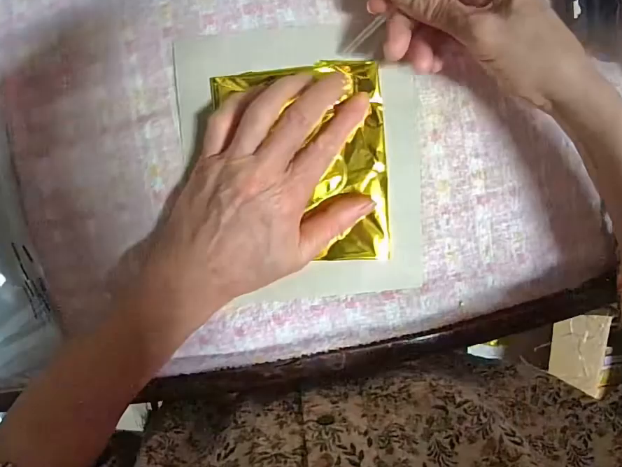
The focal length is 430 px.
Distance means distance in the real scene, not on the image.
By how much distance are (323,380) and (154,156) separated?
20.9cm

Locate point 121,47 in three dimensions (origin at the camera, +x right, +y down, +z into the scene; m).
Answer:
(-0.134, -0.136, 0.269)

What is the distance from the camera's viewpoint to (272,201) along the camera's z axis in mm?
260

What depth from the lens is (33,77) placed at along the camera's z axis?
0.260 metres

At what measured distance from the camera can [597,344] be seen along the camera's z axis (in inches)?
34.66

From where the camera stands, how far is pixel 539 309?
0.332 m

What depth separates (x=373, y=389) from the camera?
0.312 meters

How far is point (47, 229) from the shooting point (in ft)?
0.933

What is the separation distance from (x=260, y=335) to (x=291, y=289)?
1.65 inches

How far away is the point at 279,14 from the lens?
0.904 feet

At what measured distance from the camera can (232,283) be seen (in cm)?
27.2

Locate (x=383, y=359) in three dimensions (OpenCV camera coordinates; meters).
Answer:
(0.057, 0.097, 0.322)

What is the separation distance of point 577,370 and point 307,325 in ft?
3.193

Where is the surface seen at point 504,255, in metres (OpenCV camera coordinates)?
(0.154, 0.016, 0.319)

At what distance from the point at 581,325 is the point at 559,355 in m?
0.108

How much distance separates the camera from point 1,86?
0.836 feet

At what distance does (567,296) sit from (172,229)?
1.083 feet
